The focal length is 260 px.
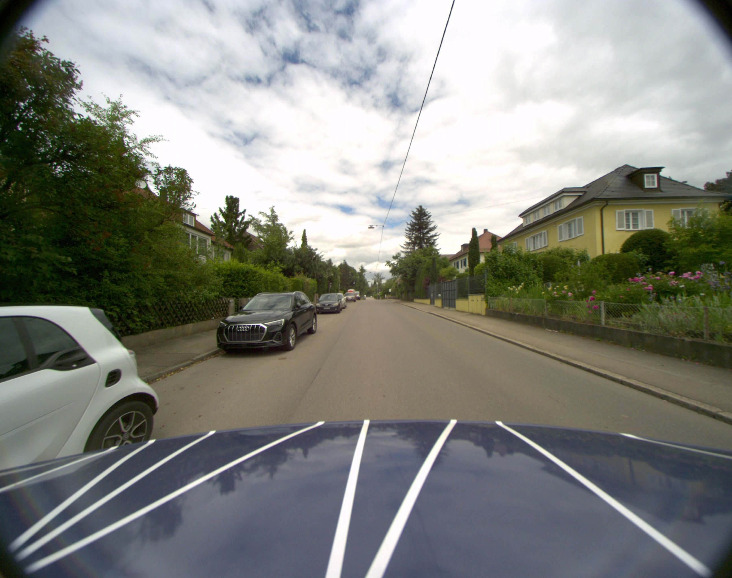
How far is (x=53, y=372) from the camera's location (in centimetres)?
198

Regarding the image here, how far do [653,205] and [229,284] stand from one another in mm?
27623

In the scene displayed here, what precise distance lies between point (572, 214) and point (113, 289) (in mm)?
26252

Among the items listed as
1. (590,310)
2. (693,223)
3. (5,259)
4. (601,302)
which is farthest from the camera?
(693,223)

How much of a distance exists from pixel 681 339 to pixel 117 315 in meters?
12.0

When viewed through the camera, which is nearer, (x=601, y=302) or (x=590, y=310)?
(x=601, y=302)

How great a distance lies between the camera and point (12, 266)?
392 centimetres

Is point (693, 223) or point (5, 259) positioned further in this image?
point (693, 223)

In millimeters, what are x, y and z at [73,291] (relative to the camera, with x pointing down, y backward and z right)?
(-8, -5346, -6115)

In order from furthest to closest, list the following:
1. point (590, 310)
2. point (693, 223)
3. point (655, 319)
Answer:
point (693, 223), point (590, 310), point (655, 319)

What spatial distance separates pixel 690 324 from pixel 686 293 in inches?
86.9

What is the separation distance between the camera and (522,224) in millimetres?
29308

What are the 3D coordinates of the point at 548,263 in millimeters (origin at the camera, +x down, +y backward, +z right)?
(-1455, -13201, 9286)

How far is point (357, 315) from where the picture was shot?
17537 mm

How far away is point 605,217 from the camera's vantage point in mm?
17667

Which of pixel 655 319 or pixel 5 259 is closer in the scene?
pixel 5 259

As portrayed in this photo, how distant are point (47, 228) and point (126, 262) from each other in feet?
5.08

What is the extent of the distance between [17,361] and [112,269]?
540cm

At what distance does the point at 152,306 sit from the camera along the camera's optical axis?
295 inches

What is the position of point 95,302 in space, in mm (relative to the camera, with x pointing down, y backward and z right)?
(240, -5615, -5946)

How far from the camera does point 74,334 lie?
215 centimetres

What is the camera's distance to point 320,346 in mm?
7904

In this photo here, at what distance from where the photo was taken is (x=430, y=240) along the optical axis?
52561 mm
